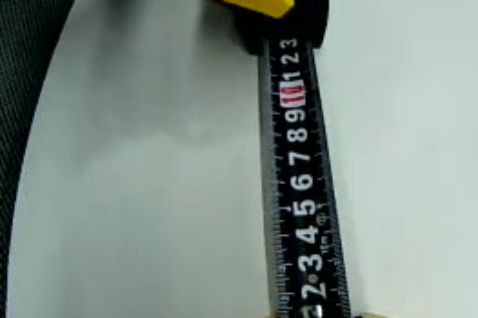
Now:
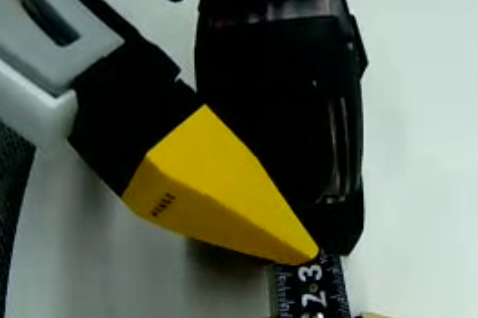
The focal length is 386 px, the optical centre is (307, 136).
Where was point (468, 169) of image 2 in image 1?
[421, 8]
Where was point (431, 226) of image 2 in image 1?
[391, 40]
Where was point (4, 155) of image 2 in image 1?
[41, 26]
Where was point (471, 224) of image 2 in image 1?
[424, 41]
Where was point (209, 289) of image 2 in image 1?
[217, 83]
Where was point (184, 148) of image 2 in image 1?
out of view
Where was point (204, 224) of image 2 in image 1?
out of view
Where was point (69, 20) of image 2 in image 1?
out of view
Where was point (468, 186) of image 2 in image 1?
[421, 17]
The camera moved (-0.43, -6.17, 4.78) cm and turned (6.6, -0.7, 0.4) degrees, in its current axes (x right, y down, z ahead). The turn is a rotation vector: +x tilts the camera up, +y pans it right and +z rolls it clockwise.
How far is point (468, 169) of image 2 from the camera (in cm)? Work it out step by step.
Match in image 1: (421, 8)
Lens distortion: too large to triangulate
Depth by eye ≈ 15.5 cm
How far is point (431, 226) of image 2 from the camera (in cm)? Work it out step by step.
Match in image 1: (391, 40)
Lens distortion: too large to triangulate
Depth by eye ≈ 14.2 cm
